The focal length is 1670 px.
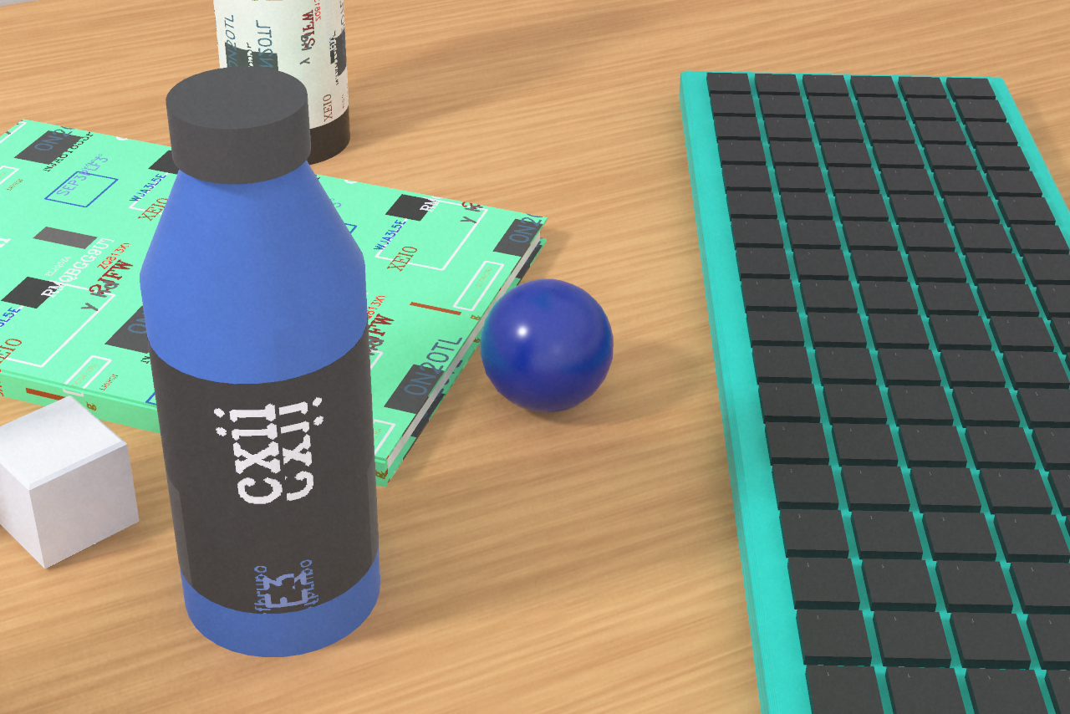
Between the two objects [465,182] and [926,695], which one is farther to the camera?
[465,182]

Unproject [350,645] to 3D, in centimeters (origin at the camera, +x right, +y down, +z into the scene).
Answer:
(-4.7, 7.3, 42.1)

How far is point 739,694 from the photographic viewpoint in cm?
41.0

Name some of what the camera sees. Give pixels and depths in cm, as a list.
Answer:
- keyboard [889,386]: 48.8 cm
- ball [547,345]: 47.7 cm

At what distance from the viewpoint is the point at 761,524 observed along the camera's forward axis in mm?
441

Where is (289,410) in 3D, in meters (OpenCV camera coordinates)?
(-0.055, 0.012, 0.375)

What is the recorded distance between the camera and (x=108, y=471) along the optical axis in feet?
1.448

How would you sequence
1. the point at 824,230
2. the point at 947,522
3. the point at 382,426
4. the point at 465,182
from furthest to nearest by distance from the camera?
the point at 465,182
the point at 824,230
the point at 382,426
the point at 947,522

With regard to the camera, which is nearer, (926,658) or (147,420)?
(926,658)

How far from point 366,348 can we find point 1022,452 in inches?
7.55

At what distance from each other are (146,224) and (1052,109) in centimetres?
36.3

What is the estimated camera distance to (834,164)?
60.0 centimetres

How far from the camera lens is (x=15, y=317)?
522 millimetres

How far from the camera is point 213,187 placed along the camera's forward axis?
35.5 cm

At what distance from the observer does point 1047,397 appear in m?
0.485

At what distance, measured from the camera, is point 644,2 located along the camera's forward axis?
2.483 feet

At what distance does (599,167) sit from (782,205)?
0.267ft

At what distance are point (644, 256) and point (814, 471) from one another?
145 mm
